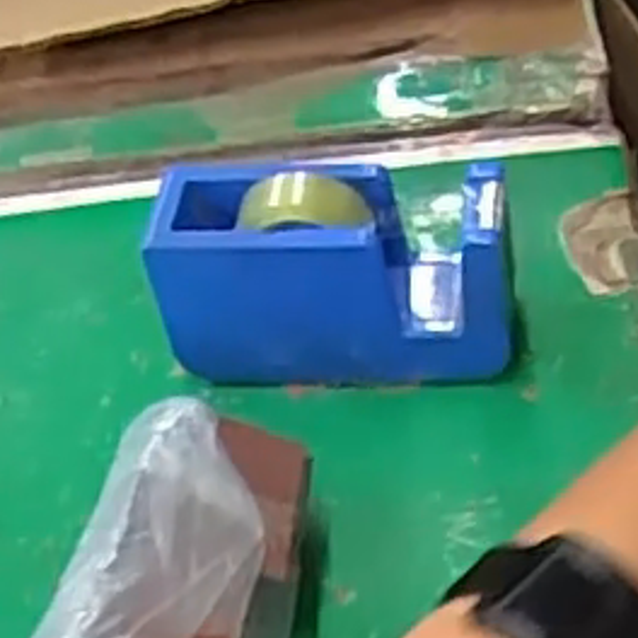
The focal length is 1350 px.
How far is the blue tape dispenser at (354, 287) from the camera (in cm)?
51.0
